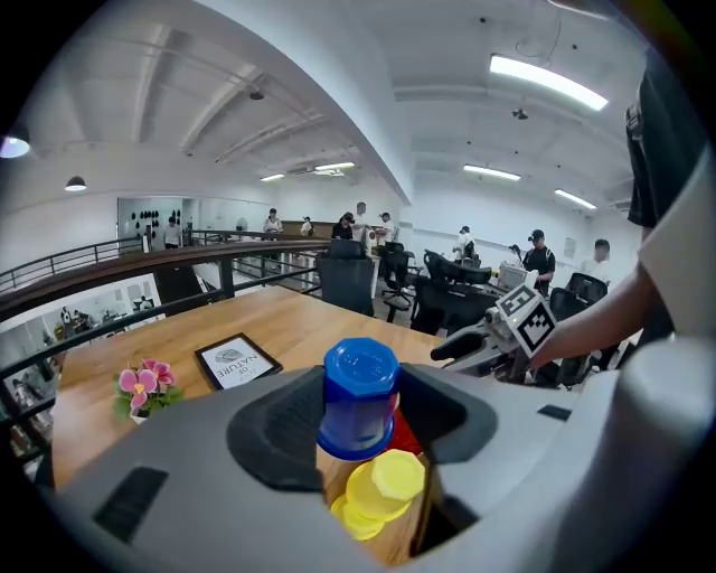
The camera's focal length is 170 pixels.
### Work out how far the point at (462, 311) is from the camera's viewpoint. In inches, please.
37.1 in.

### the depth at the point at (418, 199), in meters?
4.136 m.

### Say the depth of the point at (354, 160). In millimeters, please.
3850 mm.

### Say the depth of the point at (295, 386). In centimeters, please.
8.2 cm.

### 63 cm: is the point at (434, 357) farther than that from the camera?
No.

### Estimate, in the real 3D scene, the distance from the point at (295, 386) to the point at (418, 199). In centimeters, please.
498.3 cm.

